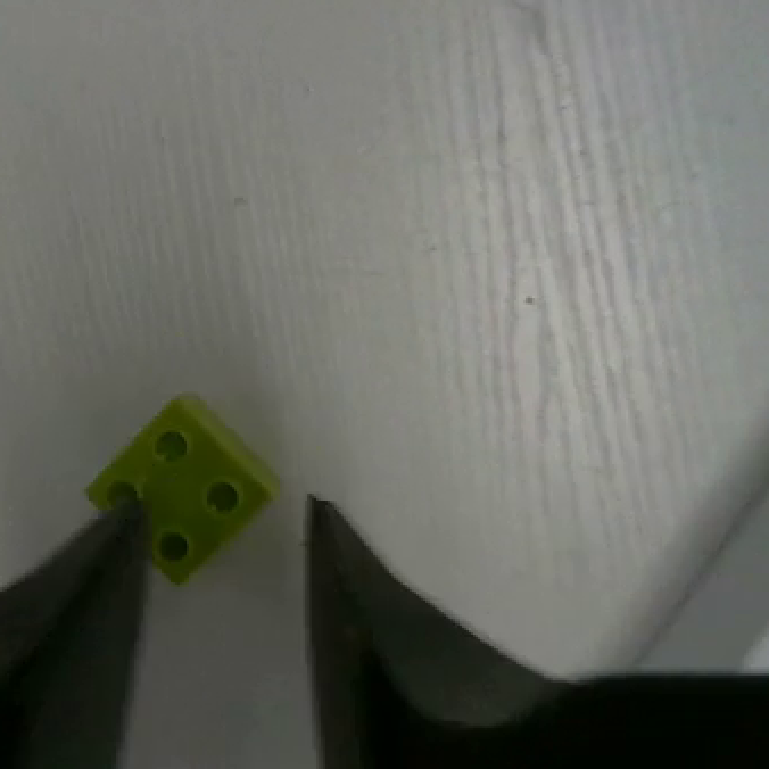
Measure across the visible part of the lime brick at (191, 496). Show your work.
True size ≈ 3.1 cm
Endpoints: (135, 440), (230, 535)
Size in the image = sqrt((230 - 135)^2 + (535 - 440)^2) = 134 px
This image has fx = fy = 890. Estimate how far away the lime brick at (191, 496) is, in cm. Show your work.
Depth = focal length * true size / size in the image = 890 * 3.1 / 134 = 20.6 cm
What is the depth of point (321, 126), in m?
0.21
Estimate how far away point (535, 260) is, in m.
0.21
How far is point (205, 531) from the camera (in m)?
0.20
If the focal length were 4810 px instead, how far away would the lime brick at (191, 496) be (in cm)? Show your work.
Depth = focal length * true size / size in the image = 4810 * 3.1 / 134 = 111.3 cm
